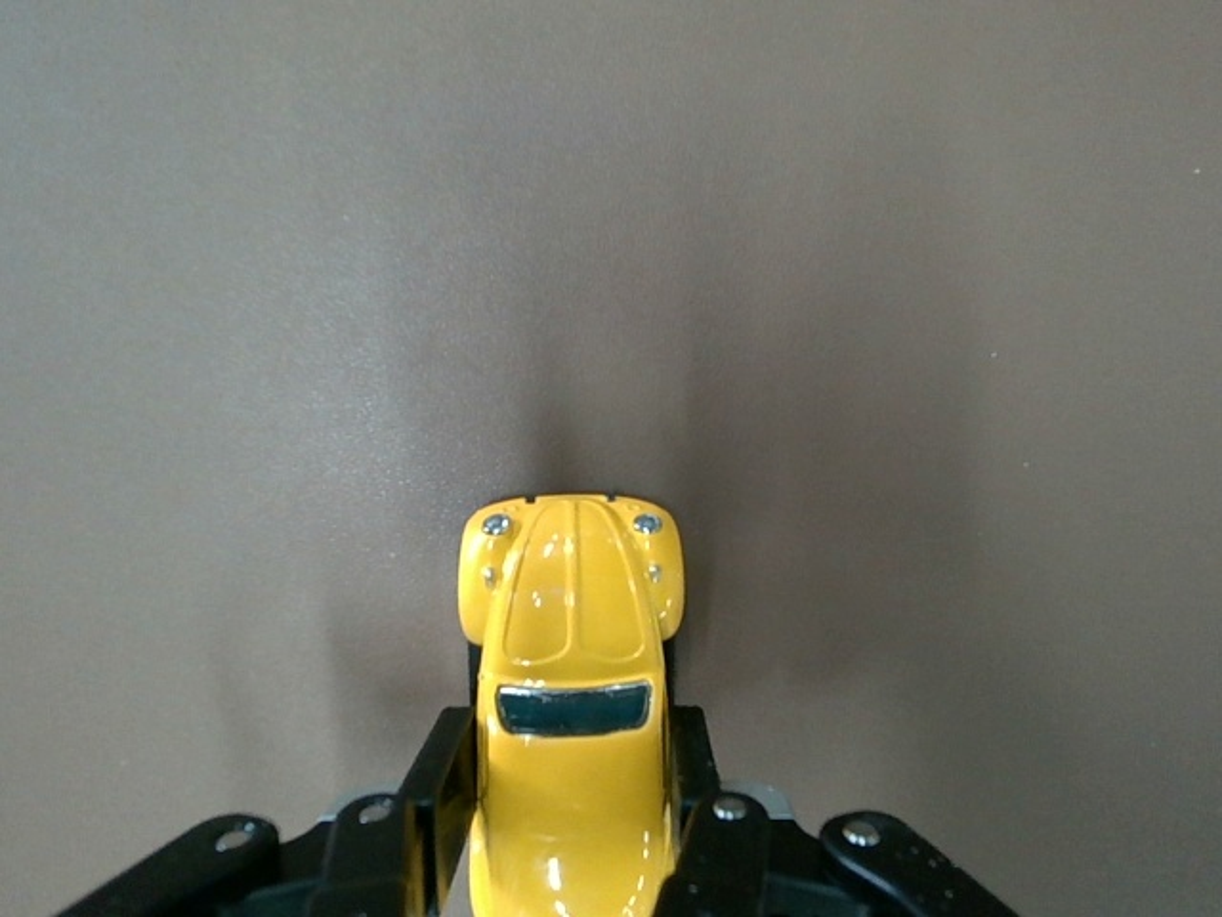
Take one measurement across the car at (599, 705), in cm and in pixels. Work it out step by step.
Physical span ≈ 3.6 cm
Opposite edges: (476, 705), (669, 705)
Span in the image = 669 − 476 = 193 px
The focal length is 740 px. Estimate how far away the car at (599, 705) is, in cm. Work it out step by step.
Distance = focal length × physical span / span in the image = 740 × 3.6 / 193 = 13.8 cm
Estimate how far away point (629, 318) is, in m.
0.163
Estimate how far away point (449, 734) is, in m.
0.148
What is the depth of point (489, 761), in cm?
13.4
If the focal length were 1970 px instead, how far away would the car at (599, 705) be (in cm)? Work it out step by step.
Distance = focal length × physical span / span in the image = 1970 × 3.6 / 193 = 36.7 cm
